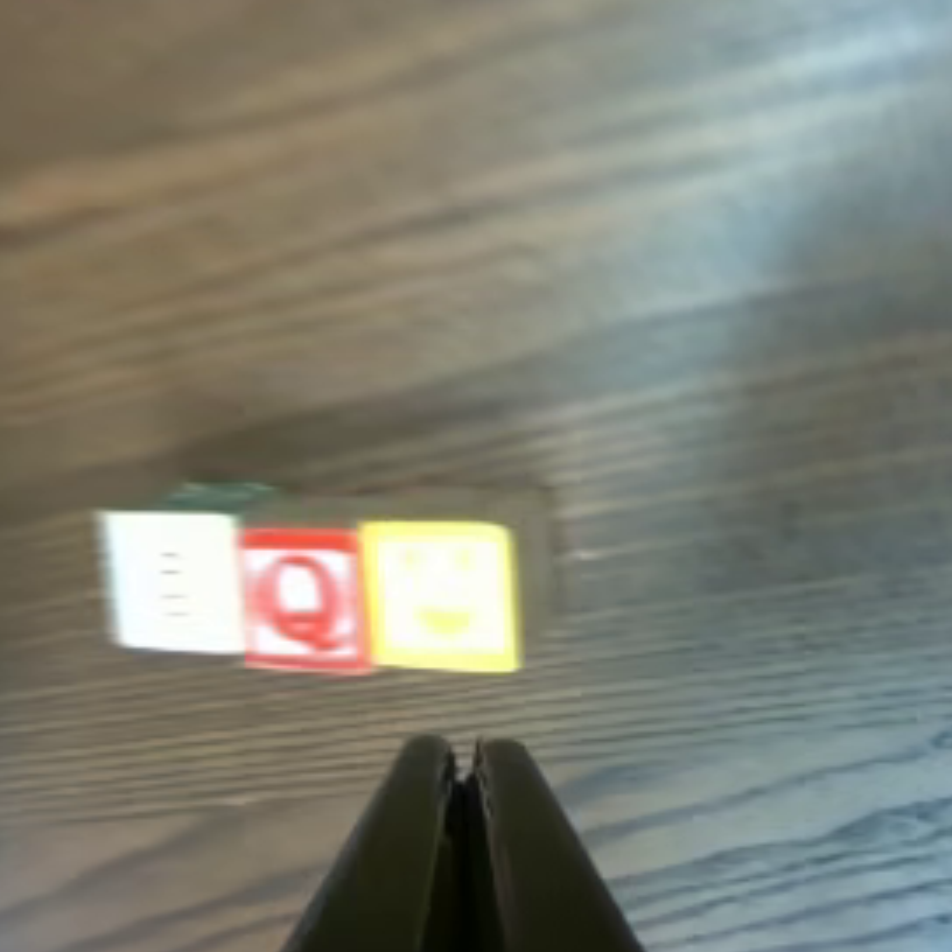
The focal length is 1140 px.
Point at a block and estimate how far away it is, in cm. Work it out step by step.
Pixel: (169, 547)
Edge pixels: (171, 512), (171, 649)
Size in pixels = 649 - 512 = 137 px
Real size ~ 3.0 cm
Distance from the camera = focal length * real size / size in pixels = 1140 * 3.0 / 137 = 25.0 cm
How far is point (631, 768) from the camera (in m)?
0.246
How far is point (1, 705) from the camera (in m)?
0.303
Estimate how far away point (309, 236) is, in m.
0.253
